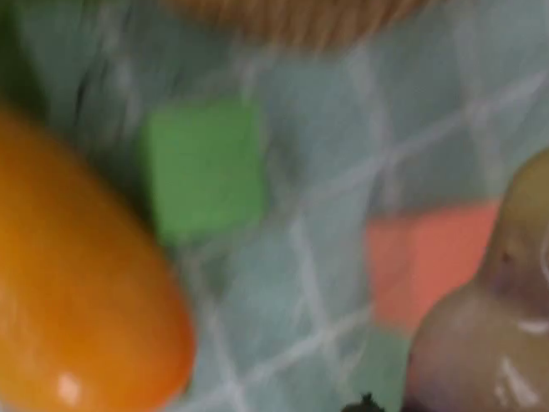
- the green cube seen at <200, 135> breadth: 3.6 cm
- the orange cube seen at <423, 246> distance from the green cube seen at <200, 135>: 8.4 cm
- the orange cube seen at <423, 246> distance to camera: 25.2 cm
